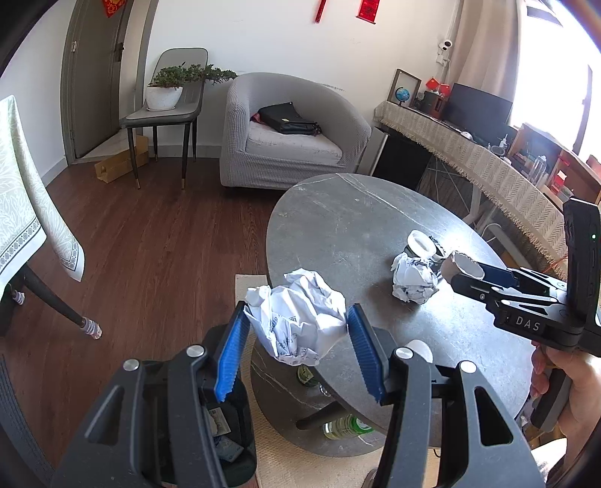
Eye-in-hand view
**Question:** Given the point at x=341, y=371 and the round grey table near x=349, y=225, return the one closer to the camera.
**Answer:** The closer one is the point at x=341, y=371.

**Question:** Let me check the distance from the crumpled white paper ball near x=298, y=319 to the round grey table near x=349, y=225.
**Answer:** roughly 8.2 inches

**Question:** Compute the depth of the dark trash bin near x=225, y=424 in camera coordinates.
**Answer:** The depth is 16.9 inches.

**Question:** Which sits in front relative to the camera, the point at x=376, y=107 or the crumpled white paper ball near x=298, y=319?
**Answer:** The crumpled white paper ball near x=298, y=319 is nearer.

**Question:** the depth at the point at x=281, y=101?
**Answer:** Maybe 48.9 inches.

**Question:** For this image, determine the depth of the point at x=153, y=278.
**Answer:** Depth: 28.6 inches.

**Question:** Is the point at x=229, y=244 further back in the scene than the point at x=272, y=94?
**Answer:** no

